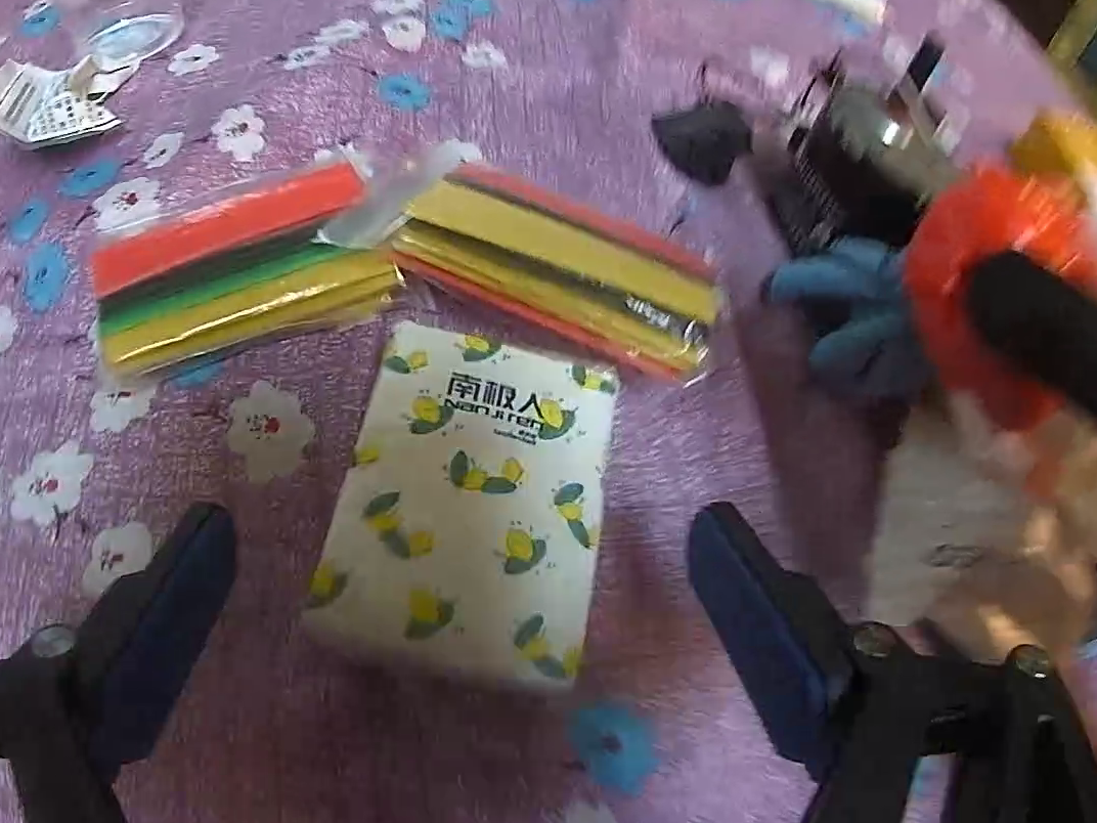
From the image, the width of the tissue pack is estimated at five centimetres.
